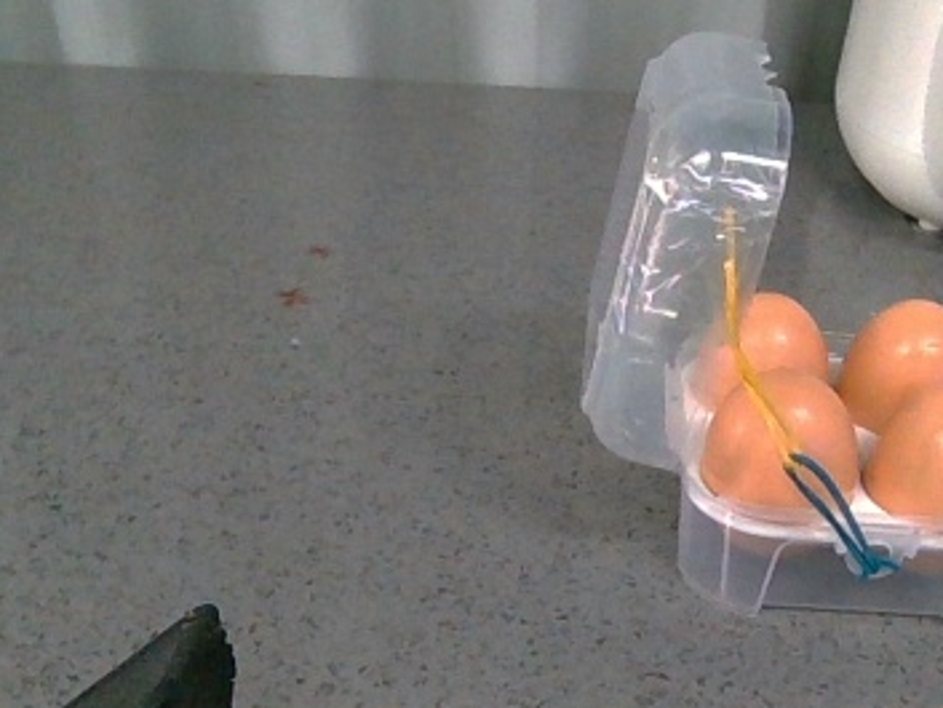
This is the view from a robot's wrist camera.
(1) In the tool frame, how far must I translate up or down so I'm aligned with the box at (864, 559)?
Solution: Down 101 millimetres.
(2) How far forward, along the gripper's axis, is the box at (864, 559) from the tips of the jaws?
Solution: Approximately 146 millimetres.
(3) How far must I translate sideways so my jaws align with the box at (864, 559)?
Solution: Right 68 millimetres.
